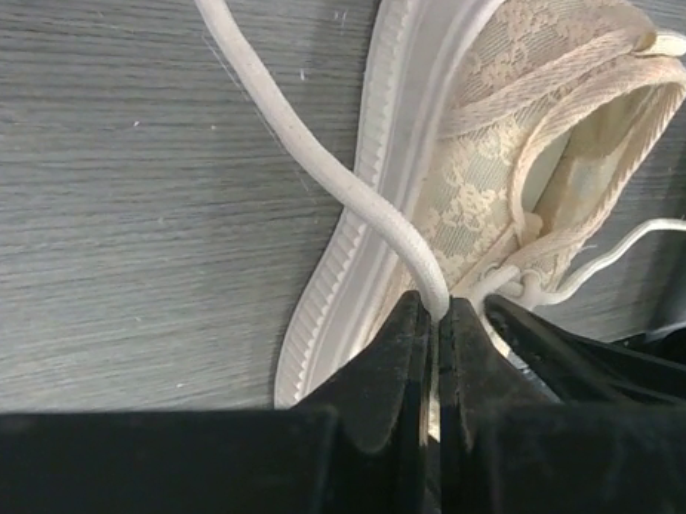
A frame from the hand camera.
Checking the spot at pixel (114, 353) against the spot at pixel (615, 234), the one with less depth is the spot at pixel (114, 353).
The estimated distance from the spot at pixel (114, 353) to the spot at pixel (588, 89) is 7 inches.
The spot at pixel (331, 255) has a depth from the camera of 10 inches.
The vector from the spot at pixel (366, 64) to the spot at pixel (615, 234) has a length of 8 inches.
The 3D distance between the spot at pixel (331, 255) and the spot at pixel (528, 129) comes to 4 inches.
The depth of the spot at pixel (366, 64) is 9 inches.
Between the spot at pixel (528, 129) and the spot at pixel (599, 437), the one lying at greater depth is the spot at pixel (528, 129).
